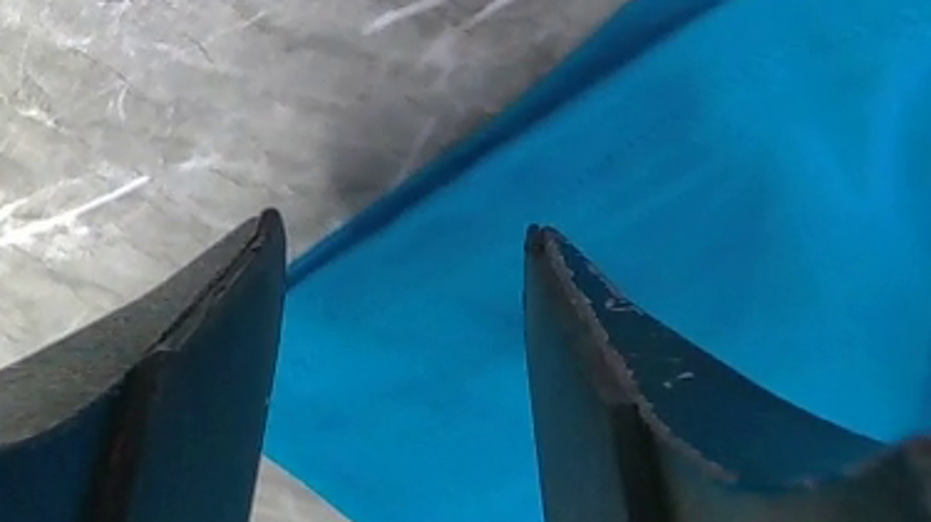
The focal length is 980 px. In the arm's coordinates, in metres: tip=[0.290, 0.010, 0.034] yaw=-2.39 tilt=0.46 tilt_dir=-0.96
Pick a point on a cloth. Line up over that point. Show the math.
Cloth: at (904, 140)
Where the gripper would land: (398, 166)
Error right in the picture ≈ 0.090 m
Error up in the picture ≈ 0.006 m
Picture right, in the arm's axes = (cos(yaw), sin(yaw)) = (cos(-2.39), sin(-2.39)) = (-0.731, -0.683)
Picture up, in the arm's axes = (-sin(yaw), cos(yaw)) = (0.683, -0.731)
Move = error right · picture right + error up · picture up = 0.090 · (-0.731, -0.683) + 0.006 · (0.683, -0.731) = (-0.062, -0.066) m
Goal = tip + move = (0.290, 0.010) + (-0.062, -0.066) = (0.228, -0.056) m
Length of the move = √((-0.062)² + (-0.066)²) = 0.091 m
Lined up to begin with (within 0.02 m)? 0.091 ≥ 0.02, so no
